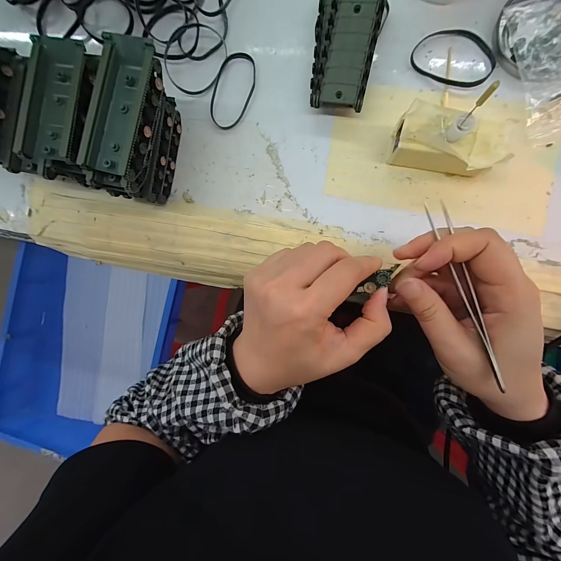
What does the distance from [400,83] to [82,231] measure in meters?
0.348

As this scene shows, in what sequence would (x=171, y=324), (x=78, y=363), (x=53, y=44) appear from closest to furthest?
(x=53, y=44), (x=171, y=324), (x=78, y=363)

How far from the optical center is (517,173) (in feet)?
0.732

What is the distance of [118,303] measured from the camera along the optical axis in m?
0.595

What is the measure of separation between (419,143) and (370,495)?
0.427m

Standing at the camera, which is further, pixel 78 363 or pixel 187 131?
pixel 78 363

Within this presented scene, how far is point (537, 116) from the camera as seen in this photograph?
21.6 cm

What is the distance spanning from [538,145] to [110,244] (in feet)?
1.357

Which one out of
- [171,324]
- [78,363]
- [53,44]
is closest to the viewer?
[53,44]

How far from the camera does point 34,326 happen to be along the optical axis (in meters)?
0.603

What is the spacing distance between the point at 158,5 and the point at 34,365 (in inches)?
30.09

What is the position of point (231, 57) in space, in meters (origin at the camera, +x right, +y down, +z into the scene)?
(-0.048, -0.219, 0.251)

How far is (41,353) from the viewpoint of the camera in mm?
633

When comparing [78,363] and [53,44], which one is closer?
[53,44]

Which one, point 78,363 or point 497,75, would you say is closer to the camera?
point 497,75

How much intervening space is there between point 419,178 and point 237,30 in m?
0.230

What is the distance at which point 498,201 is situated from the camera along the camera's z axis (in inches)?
8.91

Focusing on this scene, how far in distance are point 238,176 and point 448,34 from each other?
0.229 m

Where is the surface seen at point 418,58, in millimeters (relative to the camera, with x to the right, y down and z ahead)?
(127, -204, 232)

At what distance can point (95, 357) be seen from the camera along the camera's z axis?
610 millimetres

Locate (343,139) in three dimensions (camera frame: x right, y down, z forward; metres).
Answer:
(0.060, -0.134, 0.243)

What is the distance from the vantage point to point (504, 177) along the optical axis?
22.4 cm

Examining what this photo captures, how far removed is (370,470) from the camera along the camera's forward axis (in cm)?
36.1
